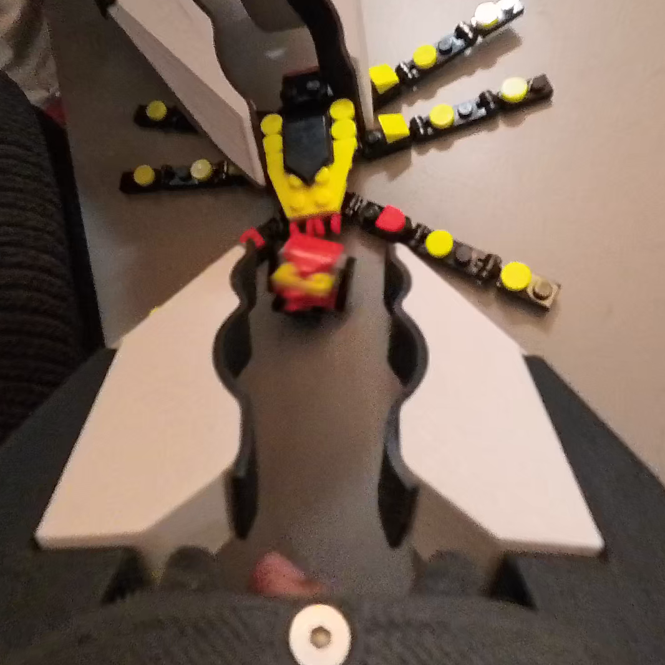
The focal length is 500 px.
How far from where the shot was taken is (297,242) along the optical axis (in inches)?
5.76

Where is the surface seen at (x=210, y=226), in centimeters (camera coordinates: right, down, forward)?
(-4.6, -4.1, 18.3)

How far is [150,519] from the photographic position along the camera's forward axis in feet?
0.22

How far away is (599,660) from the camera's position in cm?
5.2

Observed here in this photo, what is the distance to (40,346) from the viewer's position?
158mm

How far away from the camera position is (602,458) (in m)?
0.08

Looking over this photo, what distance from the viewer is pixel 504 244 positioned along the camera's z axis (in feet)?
0.51

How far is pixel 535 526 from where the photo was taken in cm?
6.7

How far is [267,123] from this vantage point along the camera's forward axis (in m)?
0.16

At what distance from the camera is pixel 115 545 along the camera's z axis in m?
0.06
